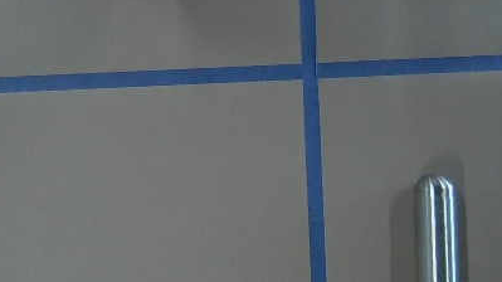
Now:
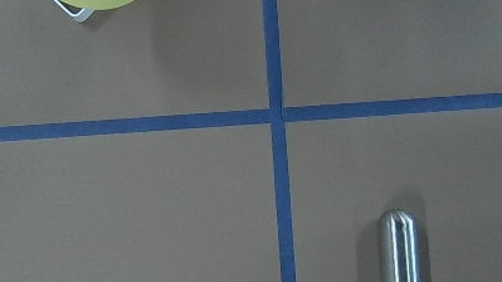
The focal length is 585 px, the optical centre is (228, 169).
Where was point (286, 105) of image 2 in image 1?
[319, 60]
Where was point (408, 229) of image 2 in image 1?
[447, 195]
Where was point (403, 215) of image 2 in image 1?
[442, 180]
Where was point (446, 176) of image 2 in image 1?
[487, 141]
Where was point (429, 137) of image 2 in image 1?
[471, 99]
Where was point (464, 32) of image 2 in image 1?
out of view
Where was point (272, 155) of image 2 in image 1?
[303, 114]
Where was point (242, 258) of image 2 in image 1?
[268, 223]
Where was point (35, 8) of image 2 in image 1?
out of view
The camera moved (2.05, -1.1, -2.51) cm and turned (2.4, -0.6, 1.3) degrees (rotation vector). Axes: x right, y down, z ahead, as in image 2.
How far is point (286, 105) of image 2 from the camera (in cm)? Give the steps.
Match in image 1: (319, 60)
Lens distortion: small
With the camera's turn undone = (319, 60) rotated by (-2.4, 0.6, -1.3) degrees = (322, 83)
Parallax in x = 322 − 286 = 36 px
Pixels from centre = 322 − 228 = 94 px
Depth = (focal length × move right − pixels from centre × move ahead) ÷ parallax = (585 × 2.05 − 94 × (-2.51)) ÷ 36 = (1199.25 − (-235.94)) ÷ 36 = 1435.19 ÷ 36 = 39.9 cm
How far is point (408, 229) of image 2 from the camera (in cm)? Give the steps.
Match in image 1: (447, 195)
Lens distortion: small
With the camera's turn undone = (447, 195) rotated by (-2.4, 0.6, -1.3) degrees = (455, 215)
Parallax in x = 455 − 408 = 47 px
Pixels from centre = 455 − 228 = 227 px
Depth = (focal length × move right − pixels from centre × move ahead) ÷ parallax = (585 × 2.05 − 227 × (-2.51)) ÷ 47 = (1199.25 − (-569.77)) ÷ 47 = 1769.02 ÷ 47 = 37.6 cm
